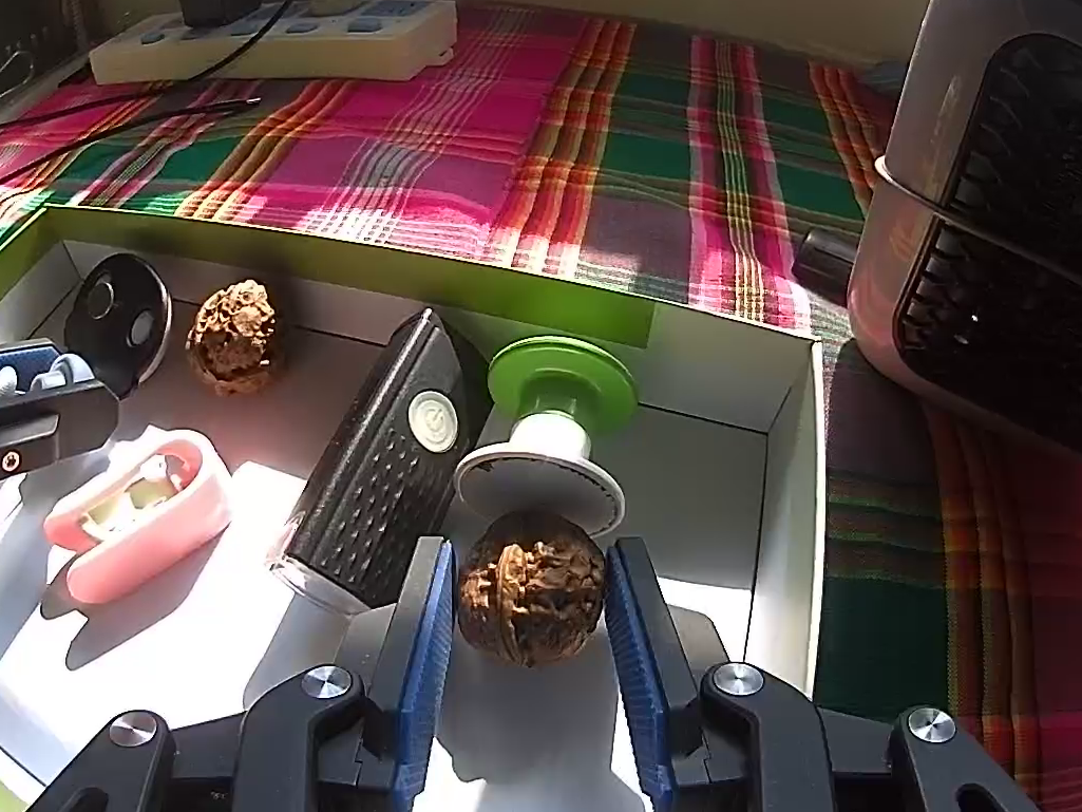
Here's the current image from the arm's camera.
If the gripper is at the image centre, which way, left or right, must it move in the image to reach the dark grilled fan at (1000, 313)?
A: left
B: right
B

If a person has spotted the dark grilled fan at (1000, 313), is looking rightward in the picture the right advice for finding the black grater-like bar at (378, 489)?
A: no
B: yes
A

